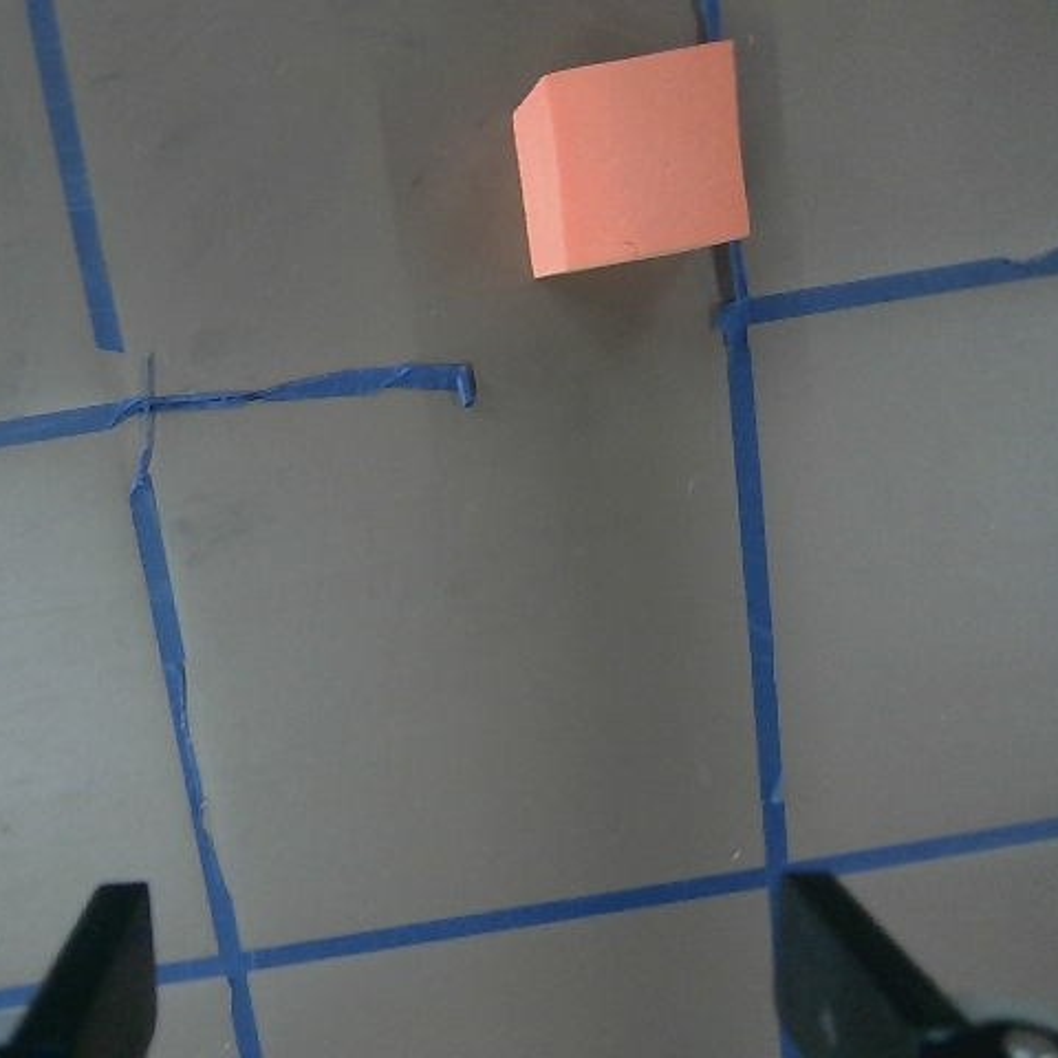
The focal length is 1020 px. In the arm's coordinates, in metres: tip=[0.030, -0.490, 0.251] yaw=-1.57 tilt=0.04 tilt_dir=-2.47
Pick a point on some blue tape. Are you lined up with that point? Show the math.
Blue tape: pixel (65, 142)
Where the gripper would land: (401, 590)
Error right in the picture ≈ -0.122 m
Error up in the picture ≈ 0.174 m
Picture right, in the arm's axes = (cos(yaw), sin(yaw)) = (cos(-1.57), sin(-1.57)) = (0.001, -1.000)
Picture up, in the arm's axes = (-sin(yaw), cos(yaw)) = (1.000, 0.001)
Move = error right × picture right + error up × picture up = -0.122 × (0.001, -1.000) + 0.174 × (1.000, 0.001) = (0.174, 0.122) m
Goal = tip + move = (0.030, -0.490) + (0.174, 0.122) = (0.204, -0.368) m
Distance to move = √(0.174² + 0.122²) = 0.213 m
Lined up (within 0.02 m)? 0.213 ≥ 0.02, so no
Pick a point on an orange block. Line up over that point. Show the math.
Orange block: pixel (629, 144)
Where the gripper would land: (401, 590)
Error right in the picture ≈ 0.072 m
Error up in the picture ≈ 0.157 m
Picture right, in the arm's axes = (cos(yaw), sin(yaw)) = (cos(-1.57), sin(-1.57)) = (0.001, -1.000)
Picture up, in the arm's axes = (-sin(yaw), cos(yaw)) = (1.000, 0.001)
Move = error right × picture right + error up × picture up = 0.072 × (0.001, -1.000) + 0.157 × (1.000, 0.001) = (0.157, -0.072) m
Goal = tip + move = (0.030, -0.490) + (0.157, -0.072) = (0.187, -0.562) m
Distance to move = √(0.157² + (-0.072)²) = 0.173 m
Lined up already (within 0.02 m)? 0.173 ≥ 0.02, so no
